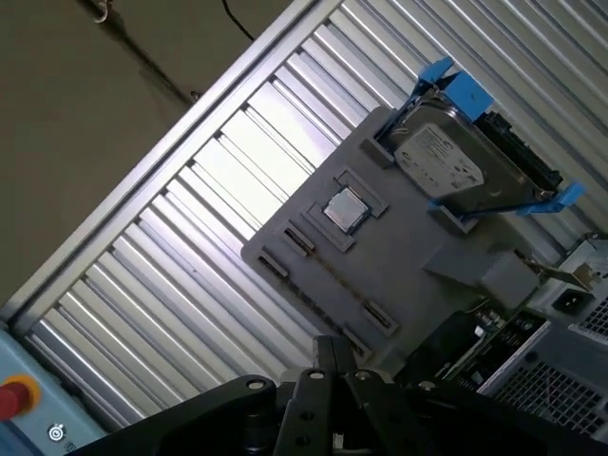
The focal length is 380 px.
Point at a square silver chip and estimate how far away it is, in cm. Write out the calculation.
Position in the image: (345, 209)
Endpoints: (333, 196), (359, 223)
Span in pixels = √((359 - 333)² + (223 - 196)²) = 37 px
True span ≈ 3.5 cm
Depth = focal length × true span / span in pixels = 380 × 3.5 / 37 = 35.9 cm
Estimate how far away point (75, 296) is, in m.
0.38
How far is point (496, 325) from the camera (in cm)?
30.3
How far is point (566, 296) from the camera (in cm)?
35.2
